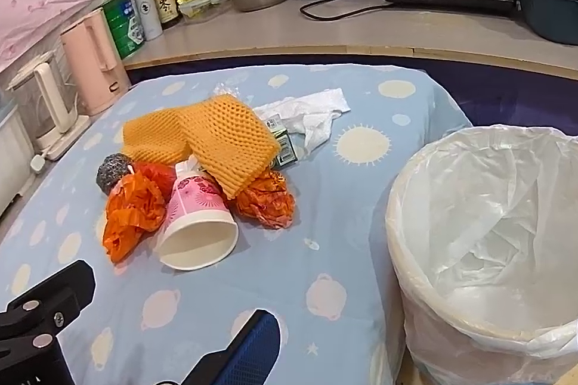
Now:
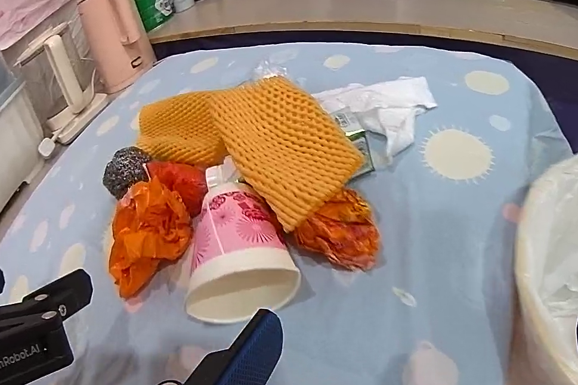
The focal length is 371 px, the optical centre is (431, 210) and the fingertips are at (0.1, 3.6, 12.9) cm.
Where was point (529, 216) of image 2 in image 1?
[401, 182]
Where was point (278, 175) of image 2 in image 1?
[224, 161]
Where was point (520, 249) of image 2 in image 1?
[389, 203]
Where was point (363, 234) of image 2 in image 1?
[279, 197]
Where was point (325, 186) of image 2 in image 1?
[253, 165]
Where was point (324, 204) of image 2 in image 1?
[254, 179]
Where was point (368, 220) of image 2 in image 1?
[283, 188]
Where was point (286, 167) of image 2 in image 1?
[229, 156]
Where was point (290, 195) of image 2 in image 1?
[231, 173]
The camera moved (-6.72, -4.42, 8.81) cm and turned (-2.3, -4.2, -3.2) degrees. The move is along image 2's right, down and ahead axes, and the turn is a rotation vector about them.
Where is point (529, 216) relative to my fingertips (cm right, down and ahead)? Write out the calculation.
In image 1: (401, 182)
Lens distortion: small
Corrected for the turn = (401, 182) rotated by (2.3, 4.2, 3.2) degrees = (430, 166)
Shift in x = 430 - 529 = -99 px
Pixels from centre = 430 - 431 = -1 px
Depth = (focal length × move right - pixels from centre × move ahead) / shift = (371 × (-6.72) - (-1) × 8.81) / (-99) = (-2493.12 - (-8.81)) / (-99) = -2484.31 / (-99) = 25.1 cm
Right of the camera ≈ 6.8 cm
Down from the camera ≈ 0.4 cm
From the fingertips = (right, down, depth) - fingertips = (6.8, 0.4, 25.1) - (0.1, 3.6, 12.9) = (6.7, -3.2, 12.2) cm
Would the fingertips close on that exact spot? no
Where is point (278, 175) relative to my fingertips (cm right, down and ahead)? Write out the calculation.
In image 1: (224, 161)
Lens distortion: too large to triangulate
Depth by eye ≈ 21.7 cm
Right of the camera ≈ -9.5 cm
Down from the camera ≈ -2.2 cm
From the fingertips = (right, down, depth) - fingertips = (-9.5, -2.2, 21.7) - (0.1, 3.6, 12.9) = (-9.6, -5.8, 8.8) cm
Would the fingertips close on that exact spot? no
